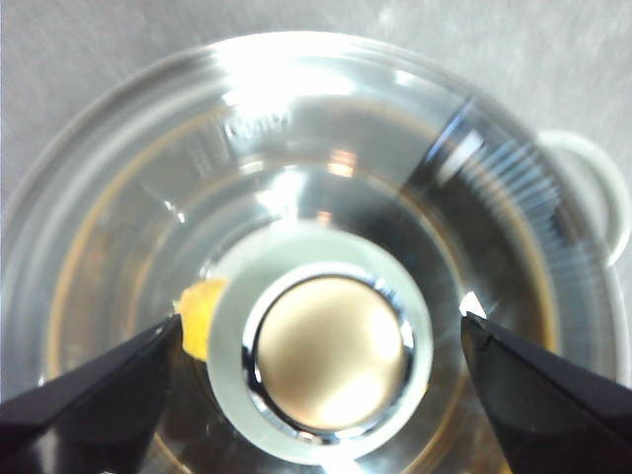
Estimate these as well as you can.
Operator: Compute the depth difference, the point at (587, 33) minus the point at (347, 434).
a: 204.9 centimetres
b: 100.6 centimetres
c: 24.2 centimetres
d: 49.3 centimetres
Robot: c
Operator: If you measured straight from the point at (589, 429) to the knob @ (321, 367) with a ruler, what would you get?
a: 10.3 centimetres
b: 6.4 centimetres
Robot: b
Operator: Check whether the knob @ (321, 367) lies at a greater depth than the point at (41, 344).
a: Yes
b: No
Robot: b
